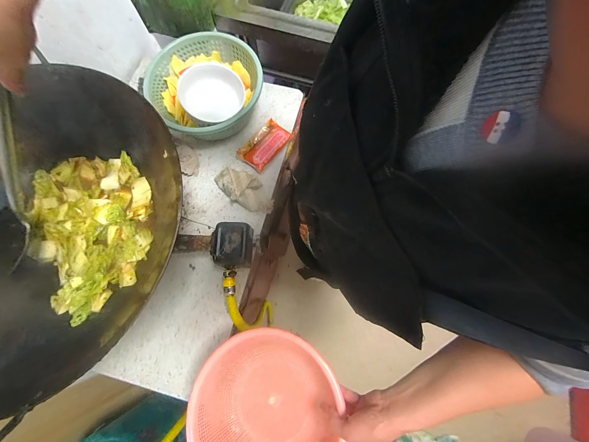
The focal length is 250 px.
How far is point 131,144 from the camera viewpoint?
0.448 metres

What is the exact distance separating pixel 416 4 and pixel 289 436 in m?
0.576

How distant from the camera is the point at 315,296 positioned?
1.237 metres

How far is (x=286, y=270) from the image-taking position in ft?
4.137

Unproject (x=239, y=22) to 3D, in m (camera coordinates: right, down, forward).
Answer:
(-0.156, -0.567, 0.717)

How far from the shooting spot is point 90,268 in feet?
1.426

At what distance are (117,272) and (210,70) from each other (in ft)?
1.579

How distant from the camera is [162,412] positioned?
816 millimetres

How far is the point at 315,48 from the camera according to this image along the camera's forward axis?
29.13 inches

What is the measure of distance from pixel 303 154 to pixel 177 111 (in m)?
0.507

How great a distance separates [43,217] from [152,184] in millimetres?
205

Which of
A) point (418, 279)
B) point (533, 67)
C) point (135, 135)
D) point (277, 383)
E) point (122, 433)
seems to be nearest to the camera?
point (533, 67)

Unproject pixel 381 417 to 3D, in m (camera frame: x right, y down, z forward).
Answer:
(0.113, 0.256, 0.326)

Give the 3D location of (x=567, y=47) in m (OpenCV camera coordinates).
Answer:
(0.112, -0.071, 0.103)

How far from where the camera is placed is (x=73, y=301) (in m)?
0.421

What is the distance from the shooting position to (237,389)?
0.468 metres

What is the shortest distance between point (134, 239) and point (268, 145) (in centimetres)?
36.5

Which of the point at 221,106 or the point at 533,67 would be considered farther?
the point at 221,106

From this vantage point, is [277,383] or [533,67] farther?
[277,383]

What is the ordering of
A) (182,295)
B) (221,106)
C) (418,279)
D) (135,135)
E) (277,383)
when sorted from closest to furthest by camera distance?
1. (418,279)
2. (135,135)
3. (277,383)
4. (182,295)
5. (221,106)

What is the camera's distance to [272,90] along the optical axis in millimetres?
709

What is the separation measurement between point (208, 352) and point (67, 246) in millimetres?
332
